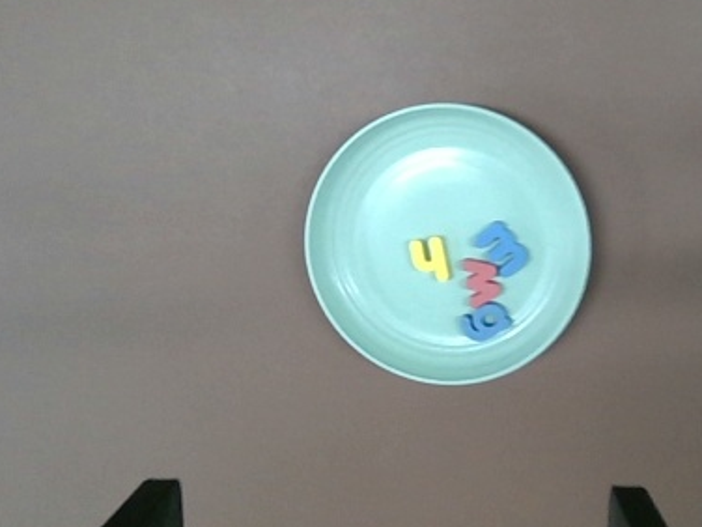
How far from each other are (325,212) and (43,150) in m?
0.235

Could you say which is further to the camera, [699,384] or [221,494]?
[221,494]

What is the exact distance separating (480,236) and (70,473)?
41.3cm

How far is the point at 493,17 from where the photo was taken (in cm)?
48.1

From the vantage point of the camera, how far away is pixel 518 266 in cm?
50.5

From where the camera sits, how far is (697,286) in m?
0.483

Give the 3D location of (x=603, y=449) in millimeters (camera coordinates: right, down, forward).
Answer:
(190, 140, 527)

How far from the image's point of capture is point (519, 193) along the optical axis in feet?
1.627

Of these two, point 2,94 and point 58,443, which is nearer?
point 2,94

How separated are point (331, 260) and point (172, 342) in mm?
158

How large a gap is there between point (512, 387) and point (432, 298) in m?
0.091

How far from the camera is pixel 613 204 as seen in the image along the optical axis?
48.6 centimetres

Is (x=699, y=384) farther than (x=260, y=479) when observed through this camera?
No

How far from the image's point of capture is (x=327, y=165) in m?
0.510

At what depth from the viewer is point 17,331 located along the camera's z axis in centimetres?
63.7

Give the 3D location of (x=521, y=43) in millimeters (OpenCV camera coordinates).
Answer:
(116, -149, 479)

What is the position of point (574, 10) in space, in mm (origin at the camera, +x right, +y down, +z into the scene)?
(149, -169, 465)

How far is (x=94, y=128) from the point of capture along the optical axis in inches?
22.73

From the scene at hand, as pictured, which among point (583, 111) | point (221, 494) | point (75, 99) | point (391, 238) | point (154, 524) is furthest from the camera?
point (221, 494)

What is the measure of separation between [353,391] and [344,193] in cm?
15.7

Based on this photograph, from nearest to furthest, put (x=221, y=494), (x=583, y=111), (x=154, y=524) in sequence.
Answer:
1. (x=154, y=524)
2. (x=583, y=111)
3. (x=221, y=494)

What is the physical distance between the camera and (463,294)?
1.718ft
